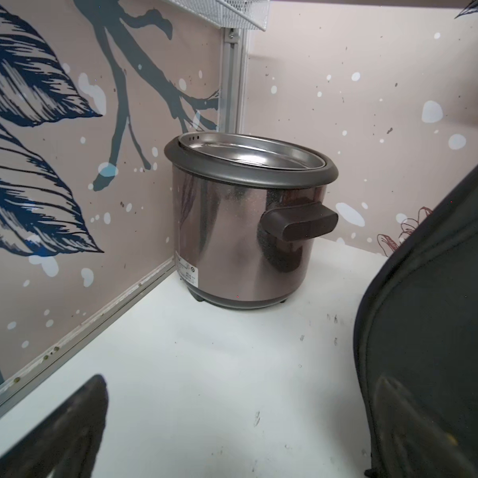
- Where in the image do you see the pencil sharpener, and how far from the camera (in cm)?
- not in frame
- How distant is the rice cooker at column 232, row 232 from the gripper fingertips? I need it in cm.
- approx. 18.4 centimetres
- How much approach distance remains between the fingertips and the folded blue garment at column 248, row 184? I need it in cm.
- folded blue garment not visible
